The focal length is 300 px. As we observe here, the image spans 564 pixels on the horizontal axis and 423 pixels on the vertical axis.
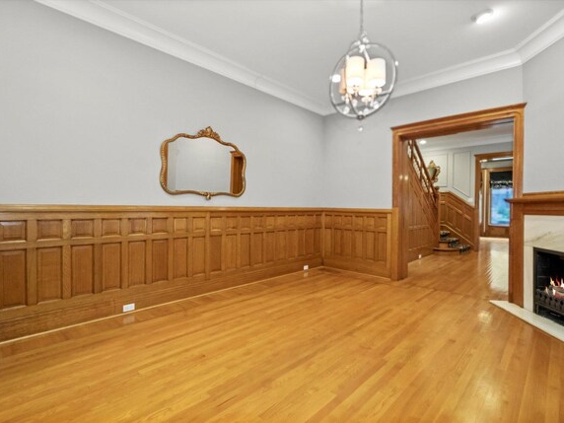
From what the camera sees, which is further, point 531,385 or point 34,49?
point 34,49

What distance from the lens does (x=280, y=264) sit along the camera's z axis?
5.21 meters

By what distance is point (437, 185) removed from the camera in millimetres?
9224

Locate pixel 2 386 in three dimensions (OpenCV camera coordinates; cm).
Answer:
(-185, 116, 206)

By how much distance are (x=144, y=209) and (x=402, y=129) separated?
13.3ft

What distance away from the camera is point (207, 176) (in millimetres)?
4215

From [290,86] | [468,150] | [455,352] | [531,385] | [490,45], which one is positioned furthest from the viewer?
[468,150]

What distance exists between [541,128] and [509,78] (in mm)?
887

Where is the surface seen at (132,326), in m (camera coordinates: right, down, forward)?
(-1.49, 1.16, 3.05)

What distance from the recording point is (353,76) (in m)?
2.22

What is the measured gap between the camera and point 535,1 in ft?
9.07

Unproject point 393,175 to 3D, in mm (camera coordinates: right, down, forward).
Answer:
(1886, -612, 4895)

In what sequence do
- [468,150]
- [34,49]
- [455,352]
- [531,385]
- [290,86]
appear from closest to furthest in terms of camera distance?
[531,385] → [455,352] → [34,49] → [290,86] → [468,150]

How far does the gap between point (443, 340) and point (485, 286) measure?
244cm

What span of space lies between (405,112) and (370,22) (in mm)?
1974

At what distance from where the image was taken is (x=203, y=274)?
416cm

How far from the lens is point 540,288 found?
329cm

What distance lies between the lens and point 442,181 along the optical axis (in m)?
9.18

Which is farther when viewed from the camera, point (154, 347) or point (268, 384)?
point (154, 347)

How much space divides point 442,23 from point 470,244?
268 inches

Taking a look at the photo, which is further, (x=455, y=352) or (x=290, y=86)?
(x=290, y=86)

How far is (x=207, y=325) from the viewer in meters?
3.05

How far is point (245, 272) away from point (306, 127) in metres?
2.95
